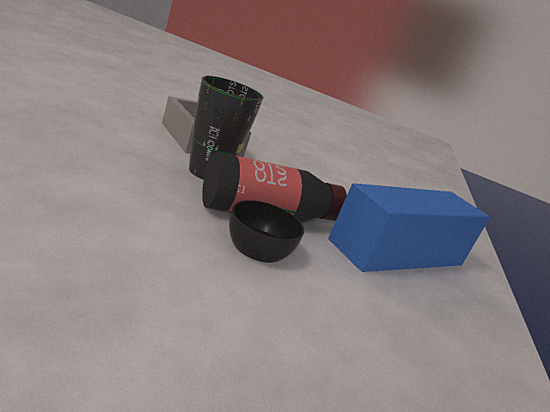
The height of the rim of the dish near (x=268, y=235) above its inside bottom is 2.0cm.
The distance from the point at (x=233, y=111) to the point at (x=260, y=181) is 6.4cm.
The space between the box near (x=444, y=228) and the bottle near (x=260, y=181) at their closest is 0.7cm.
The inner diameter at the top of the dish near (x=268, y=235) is 4.9cm.
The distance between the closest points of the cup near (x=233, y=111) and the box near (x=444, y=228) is 9.7cm.
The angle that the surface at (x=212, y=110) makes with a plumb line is 5°.
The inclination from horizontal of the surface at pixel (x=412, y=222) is 90°.
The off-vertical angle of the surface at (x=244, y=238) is 9°.
